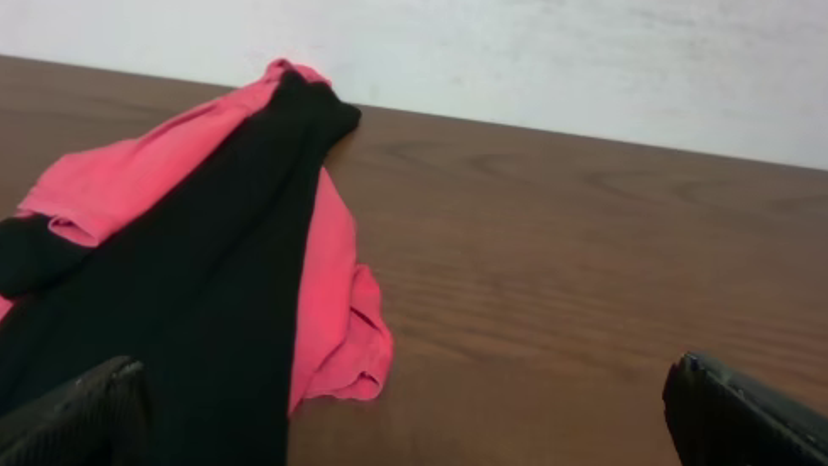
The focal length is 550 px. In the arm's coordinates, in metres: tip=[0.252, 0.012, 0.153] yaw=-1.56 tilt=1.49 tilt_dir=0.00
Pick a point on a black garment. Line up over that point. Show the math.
Black garment: at (175, 299)
Going straight down, the gripper lands: below the image
Gap right in the image ≈ -0.109 m
Gap up in the image ≈ 0.163 m
Image right, in the arm's axes = (cos(yaw), sin(yaw)) = (cos(-1.56), sin(-1.56)) = (0.011, -1.000)
Image up, in the arm's axes = (-sin(yaw), cos(yaw)) = (1.000, 0.011)
Move = gap right × image right + gap up × image up = -0.109 × (0.011, -1.000) + 0.163 × (1.000, 0.011) = (0.162, 0.111) m
New position = tip + move = (0.252, 0.012) + (0.162, 0.111) = (0.414, 0.123) m
Length of the move = √(0.162² + 0.111²) = 0.196 m
Lined up before the move (within 0.02 m)? 0.196 ≥ 0.02, so no
